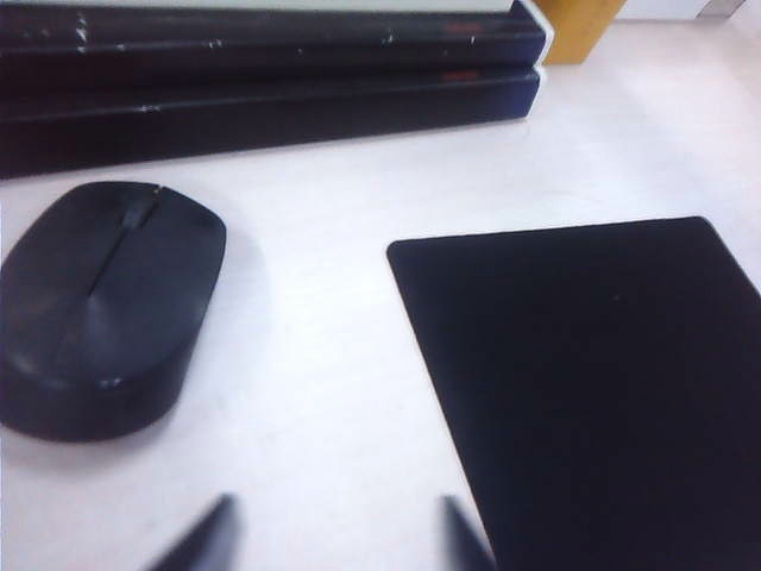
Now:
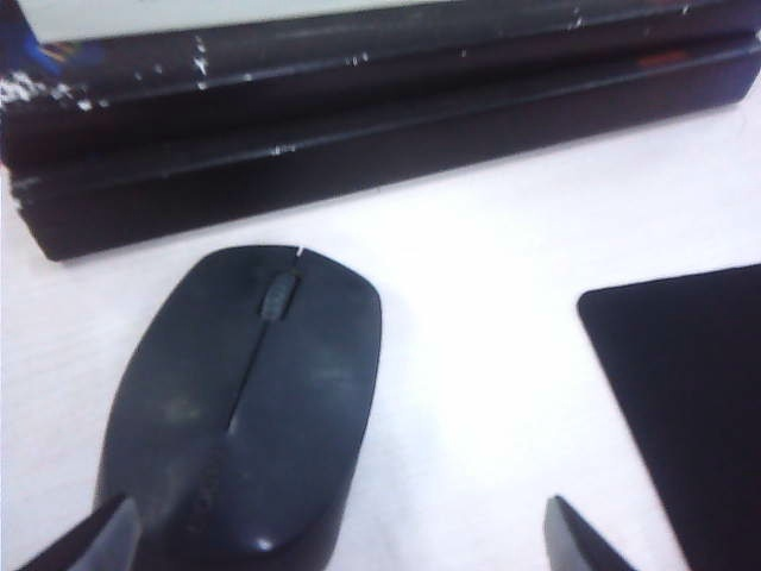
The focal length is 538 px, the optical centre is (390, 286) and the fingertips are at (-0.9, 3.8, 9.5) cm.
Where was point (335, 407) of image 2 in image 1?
[180, 293]
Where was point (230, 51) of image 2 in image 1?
[107, 26]
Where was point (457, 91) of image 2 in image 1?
[297, 80]
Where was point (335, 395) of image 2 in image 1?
[180, 285]
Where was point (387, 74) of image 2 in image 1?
[237, 60]
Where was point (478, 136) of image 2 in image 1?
[315, 118]
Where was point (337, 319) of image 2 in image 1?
[186, 234]
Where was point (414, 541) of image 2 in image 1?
[242, 404]
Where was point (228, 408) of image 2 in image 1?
[91, 282]
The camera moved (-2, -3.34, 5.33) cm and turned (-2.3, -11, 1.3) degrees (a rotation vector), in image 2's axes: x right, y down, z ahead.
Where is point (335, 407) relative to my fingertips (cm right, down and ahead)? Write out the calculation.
Same point in image 1: (180, 293)
Lens distortion: small
Corrected for the turn = (180, 293) rotated by (2.3, 11, -1.3) degrees = (292, 275)
Disparity in y = 275 - 407 = -132 px
Pixels from centre = 275 - 286 = -11 px
Depth = (focal length * move down - pixels from centre * move ahead) / disparity = (538 * (-3.34) - (-11) * 5.33) / (-132) = (-1796.92 - (-58.63)) / (-132) = -1738.29 / (-132) = 13.2 cm
Right of the camera = (x - centre x) * depth / focal length = (335 - 390) * 13.2 / 538 = -1.3 cm
Down from the camera = (y - centre y) * depth / focal length = (407 - 286) * 13.2 / 538 = 3.0 cm
From the fingertips = (right, down, depth) - fingertips = (-1.3, 3.0, 13.2) - (-0.9, 3.8, 9.5) = (-0.4, -0.8, 3.7) cm
Is that point where the fingertips would close? no
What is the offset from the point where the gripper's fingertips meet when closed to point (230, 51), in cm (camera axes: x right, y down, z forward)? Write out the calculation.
Same point in image 1: (107, 26)
Lens distortion: small
Corrected for the turn = (107, 26) rotated by (2.3, 11, -1.3) degrees = (219, 25)
Disparity in y = 25 - 51 = -26 px
Pixels from centre = 25 - 286 = -261 px
Depth = (focal length * move down - pixels from centre * move ahead) / disparity = (538 * (-3.34) - (-261) * 5.33) / (-26) = (-1796.92 - (-1391.13)) / (-26) = -405.79 / (-26) = 15.6 cm
Right of the camera = (x - centre x) * depth / focal length = (230 - 390) * 15.6 / 538 = -4.6 cm
Down from the camera = (y - centre y) * depth / focal length = (51 - 286) * 15.6 / 538 = -6.8 cm
From the fingertips = (right, down, depth) - fingertips = (-4.6, -6.8, 15.6) - (-0.9, 3.8, 9.5) = (-3.7, -10.6, 6.1) cm
Is that point where the fingertips would close? no
